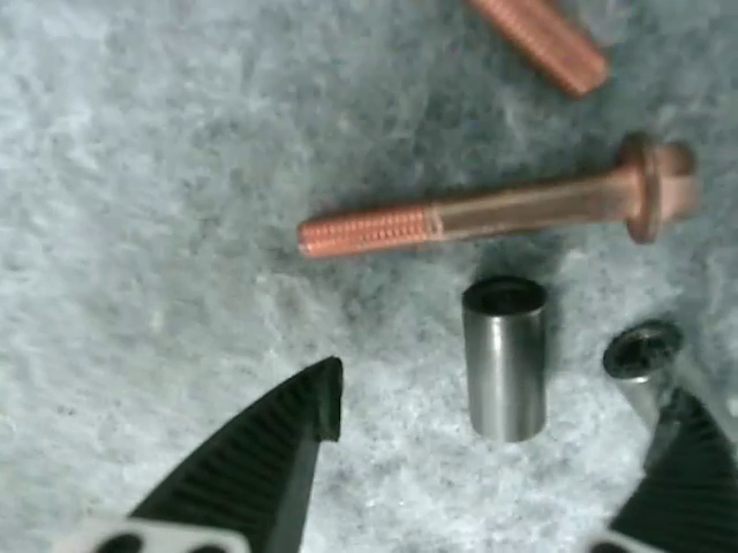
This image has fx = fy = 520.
* **the surface at [269, 424] observed depth (meters):** 0.099
* **the surface at [178, 517] observed depth (meters):** 0.079
* **the surface at [188, 524] observed depth (meters):** 0.077
* **the surface at [114, 530] observed depth (meters):** 0.068
* **the surface at [253, 424] observed depth (meters):** 0.098
* **the surface at [309, 440] observed depth (meters):** 0.104
